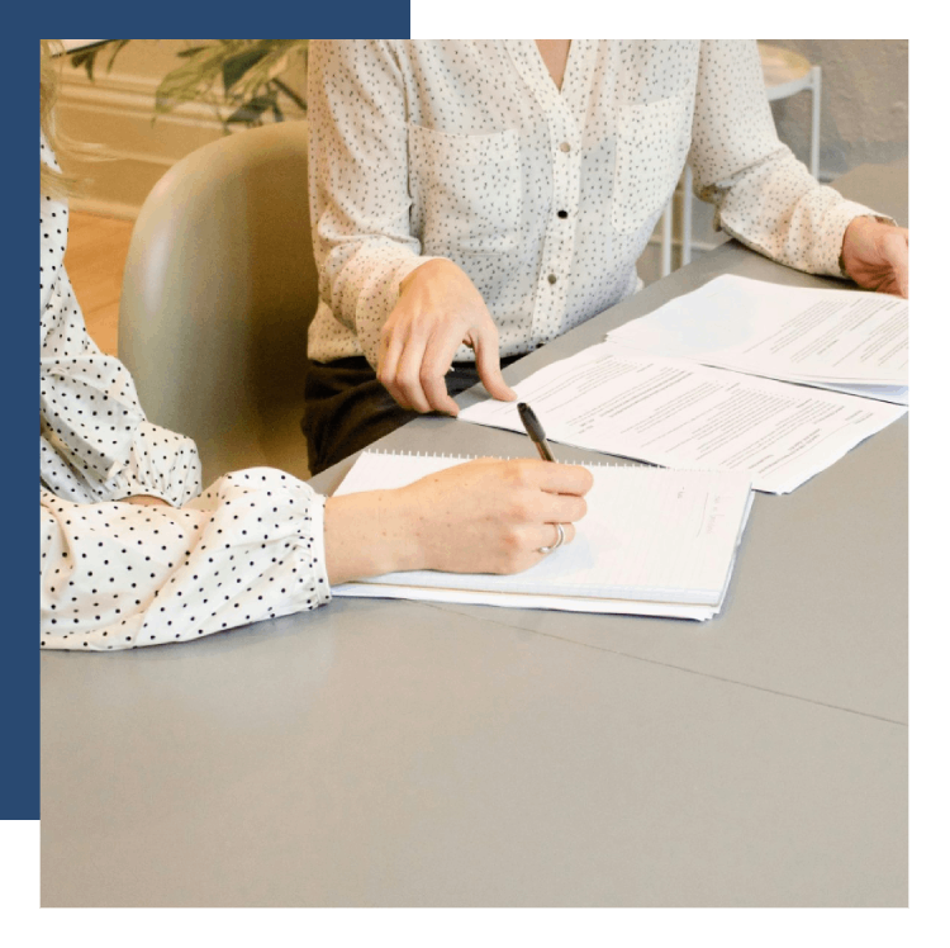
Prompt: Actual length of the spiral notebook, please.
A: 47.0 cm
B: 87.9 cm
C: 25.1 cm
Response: C

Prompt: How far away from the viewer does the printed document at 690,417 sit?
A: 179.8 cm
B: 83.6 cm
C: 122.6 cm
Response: C

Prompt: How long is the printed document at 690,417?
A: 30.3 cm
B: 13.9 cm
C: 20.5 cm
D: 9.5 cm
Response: A

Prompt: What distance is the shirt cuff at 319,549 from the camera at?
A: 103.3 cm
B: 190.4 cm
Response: A

